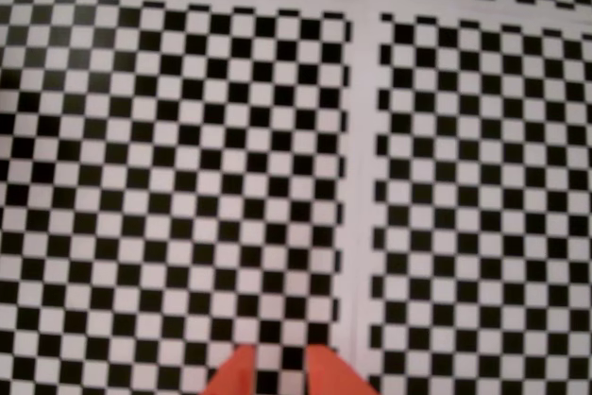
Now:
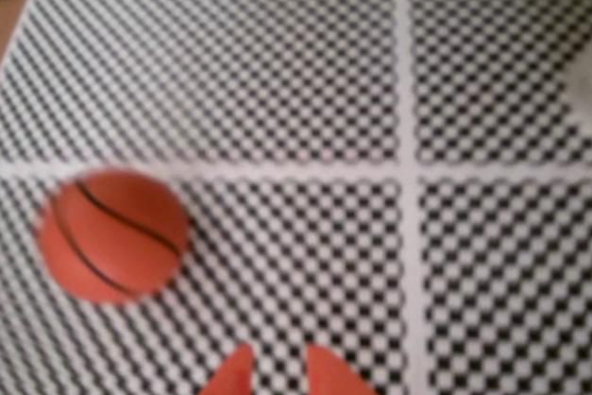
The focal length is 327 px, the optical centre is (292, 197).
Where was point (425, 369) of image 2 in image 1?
[365, 322]
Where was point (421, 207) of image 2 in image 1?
[383, 67]
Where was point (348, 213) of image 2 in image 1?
[263, 75]
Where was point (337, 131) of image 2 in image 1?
out of view
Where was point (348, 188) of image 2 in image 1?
[263, 26]
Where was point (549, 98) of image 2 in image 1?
out of view
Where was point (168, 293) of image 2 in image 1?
out of view
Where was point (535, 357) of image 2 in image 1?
[530, 302]
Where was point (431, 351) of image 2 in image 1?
[375, 292]
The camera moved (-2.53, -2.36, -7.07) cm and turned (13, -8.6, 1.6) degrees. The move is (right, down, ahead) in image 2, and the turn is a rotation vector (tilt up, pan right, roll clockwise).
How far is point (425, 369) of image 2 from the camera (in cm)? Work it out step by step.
Same point in image 1: (365, 322)
Lens distortion: small
Without the rotation = (365, 322) rotated by (-13, 8.6, -1.6) degrees = (438, 423)
Disparity in y = 423 - 369 = 54 px
Pixels from centre = 423 - 197 = 226 px
Depth = (focal length × move down - pixels from centre × move ahead) / disparity = (327 × (-2.36) - 226 × (-7.07)) / 54 = (-771.72 - (-1597.82)) / 54 = 826.1 / 54 = 15.3 cm
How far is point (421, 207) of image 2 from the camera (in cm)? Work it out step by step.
Same point in image 1: (383, 67)
Lens distortion: small
Without the rotation = (383, 67) rotated by (-13, 8.6, -1.6) degrees = (428, 140)
Disparity in y = 140 - 207 = -67 px
Pixels from centre = 140 - 197 = -57 px
Depth = (focal length × move down - pixels from centre × move ahead) / disparity = (327 × (-2.36) - (-57) × (-7.07)) / (-67) = (-771.72 - 402.99) / (-67) = -1174.71 / (-67) = 17.5 cm
